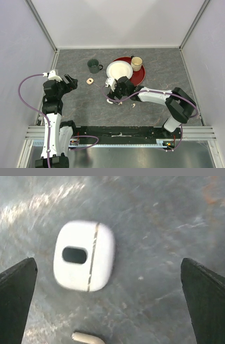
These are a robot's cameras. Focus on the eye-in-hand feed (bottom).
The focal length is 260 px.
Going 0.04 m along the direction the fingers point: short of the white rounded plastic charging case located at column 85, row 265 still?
No

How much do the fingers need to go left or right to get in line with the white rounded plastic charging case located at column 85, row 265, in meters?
Left 0.017 m

